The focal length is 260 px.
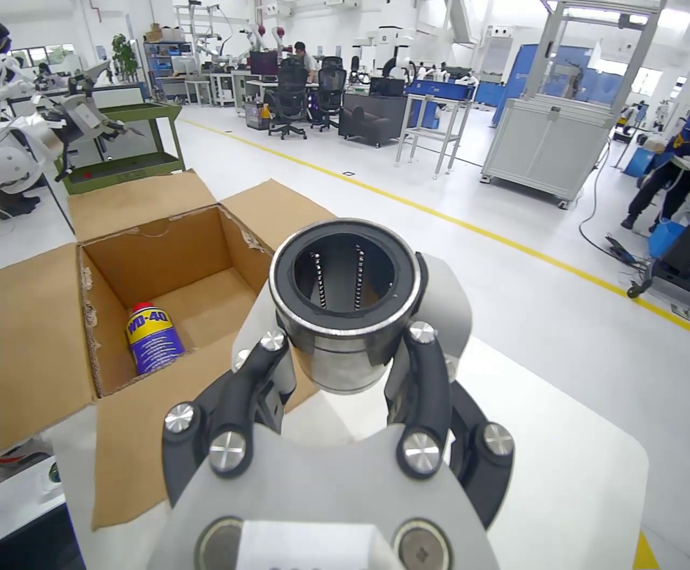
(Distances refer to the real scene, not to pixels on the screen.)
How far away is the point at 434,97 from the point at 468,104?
38.6 cm

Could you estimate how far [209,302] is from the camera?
51.6 cm

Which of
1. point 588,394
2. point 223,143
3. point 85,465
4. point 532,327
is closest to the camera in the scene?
point 85,465

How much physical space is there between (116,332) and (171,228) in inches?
8.01

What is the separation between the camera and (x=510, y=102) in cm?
240.7

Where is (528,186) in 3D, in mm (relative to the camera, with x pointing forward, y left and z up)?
(2838, -2279, 1062)

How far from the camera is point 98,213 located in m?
0.433

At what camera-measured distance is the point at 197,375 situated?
24.9cm

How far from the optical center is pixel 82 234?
402 millimetres

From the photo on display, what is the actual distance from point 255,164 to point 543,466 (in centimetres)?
340.8

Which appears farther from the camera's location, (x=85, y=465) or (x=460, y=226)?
(x=460, y=226)

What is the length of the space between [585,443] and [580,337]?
1.279 meters

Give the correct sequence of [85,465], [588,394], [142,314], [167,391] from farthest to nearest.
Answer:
[588,394] > [142,314] > [85,465] > [167,391]

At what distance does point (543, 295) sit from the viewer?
4.781 ft

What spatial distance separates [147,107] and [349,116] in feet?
10.691

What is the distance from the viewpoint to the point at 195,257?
53.5 cm

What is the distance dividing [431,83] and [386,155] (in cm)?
113.8

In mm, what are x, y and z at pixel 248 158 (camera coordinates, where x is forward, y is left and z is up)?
(3248, 1076, 1508)

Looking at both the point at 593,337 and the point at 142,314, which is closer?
the point at 142,314

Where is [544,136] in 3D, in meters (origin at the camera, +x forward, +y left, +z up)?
(2.305, -2.065, 1.373)

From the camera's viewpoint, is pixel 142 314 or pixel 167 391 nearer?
pixel 167 391

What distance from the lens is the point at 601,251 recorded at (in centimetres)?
185.2

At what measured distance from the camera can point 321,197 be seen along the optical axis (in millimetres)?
2398
